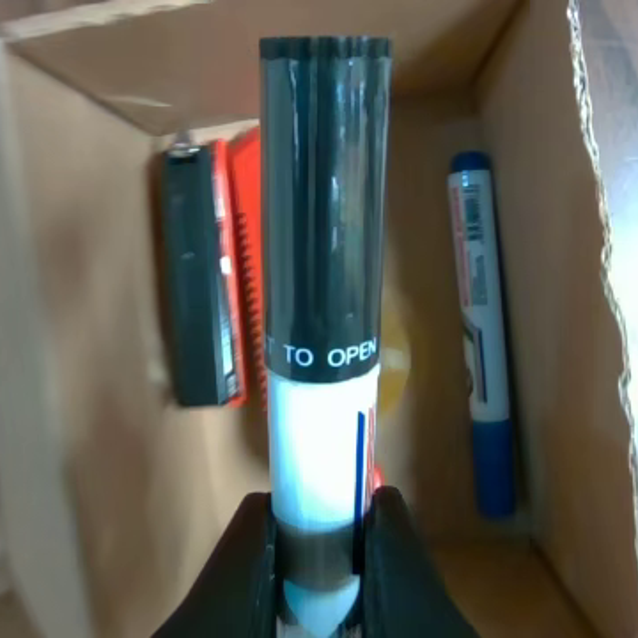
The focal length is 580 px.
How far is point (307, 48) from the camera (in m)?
0.063
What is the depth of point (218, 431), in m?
0.237
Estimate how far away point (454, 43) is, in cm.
17.8
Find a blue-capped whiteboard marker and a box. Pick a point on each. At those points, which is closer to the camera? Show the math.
Blue-capped whiteboard marker: pixel (470, 171), depth ≈ 21.6 cm
Box: pixel (25, 130), depth ≈ 14.7 cm
Comparison: 14.7 < 21.6
Closer to the camera: box
